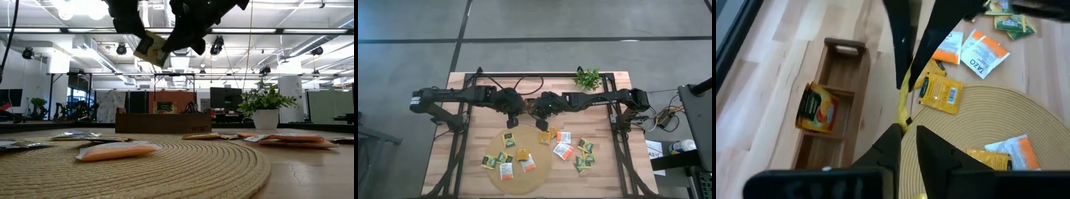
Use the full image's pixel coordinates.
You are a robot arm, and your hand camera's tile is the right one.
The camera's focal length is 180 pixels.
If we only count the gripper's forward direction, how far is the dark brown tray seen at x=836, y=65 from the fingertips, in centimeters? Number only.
25.3
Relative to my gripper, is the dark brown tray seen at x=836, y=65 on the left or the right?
left
